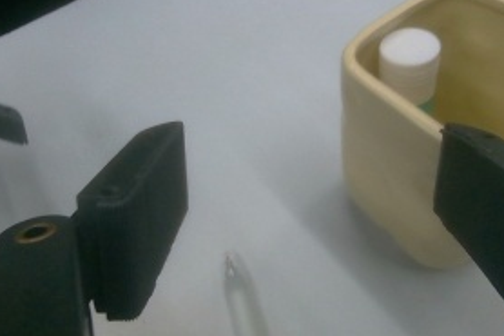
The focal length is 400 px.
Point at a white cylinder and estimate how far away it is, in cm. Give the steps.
Location: (410, 46)
Endpoints: (379, 62), (437, 70)
Apparent span = sqrt((437 - 379)^2 + (70 - 62)^2) = 59 px
True span: about 2.5 cm
Depth = focal length * true span / apparent span = 400 * 2.5 / 59 = 16.9 cm
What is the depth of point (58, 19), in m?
0.415
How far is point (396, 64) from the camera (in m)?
0.168
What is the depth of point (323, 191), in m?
0.250
